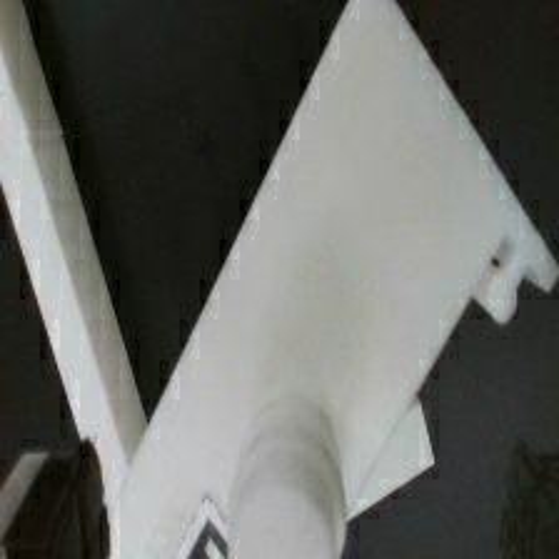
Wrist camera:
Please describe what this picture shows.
A broad, pale, flat-sided object with a rounded protrusion near the bottom stands against a dark background, with a long pale bar to its left and dark shapes in the lower corners.
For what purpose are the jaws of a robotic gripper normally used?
Grasping and holding objects.
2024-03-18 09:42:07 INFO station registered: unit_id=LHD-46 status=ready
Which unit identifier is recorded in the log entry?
LHD-46
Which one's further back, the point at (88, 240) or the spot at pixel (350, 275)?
The point at (88, 240)
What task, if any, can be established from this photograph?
No clear task can be determined.
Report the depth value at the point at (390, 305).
0.091 metres
